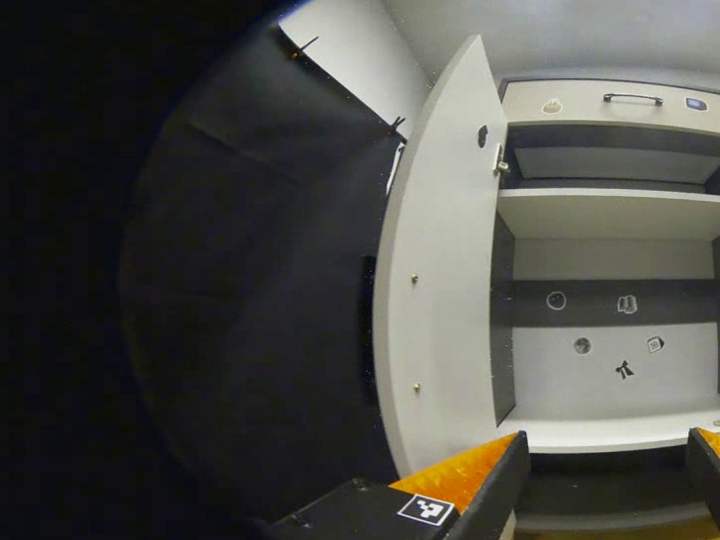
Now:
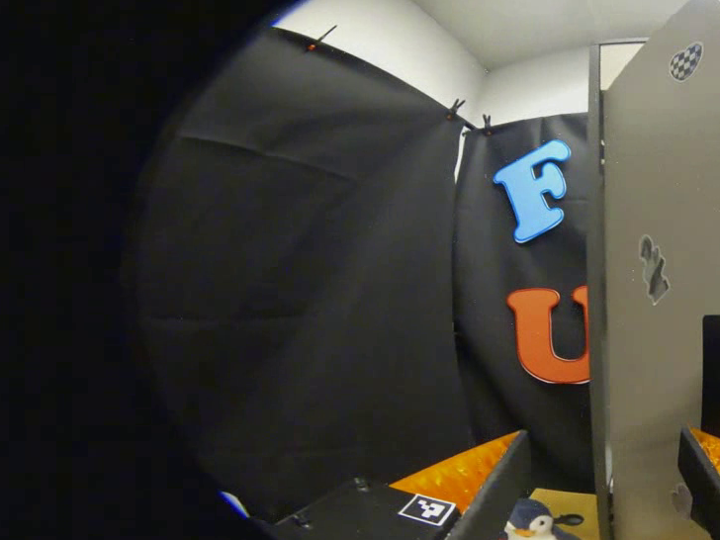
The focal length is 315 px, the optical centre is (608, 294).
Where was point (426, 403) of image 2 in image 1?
[347, 391]
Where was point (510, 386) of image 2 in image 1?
hidden
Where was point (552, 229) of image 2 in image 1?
hidden
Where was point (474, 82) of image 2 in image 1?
[417, 99]
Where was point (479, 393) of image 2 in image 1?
hidden
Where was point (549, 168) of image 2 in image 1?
hidden
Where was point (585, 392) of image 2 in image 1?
hidden
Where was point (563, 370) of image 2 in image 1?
hidden
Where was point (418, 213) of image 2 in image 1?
[351, 219]
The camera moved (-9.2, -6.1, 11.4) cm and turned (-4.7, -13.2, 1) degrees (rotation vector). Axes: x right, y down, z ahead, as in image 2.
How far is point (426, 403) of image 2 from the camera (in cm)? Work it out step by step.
Match in image 1: (347, 391)
Lens distortion: too large to triangulate
Depth by eye: about 69.9 cm
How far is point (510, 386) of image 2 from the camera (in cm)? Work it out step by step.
Match in image 1: hidden, so can't triangulate
Depth by eye: about 90.8 cm
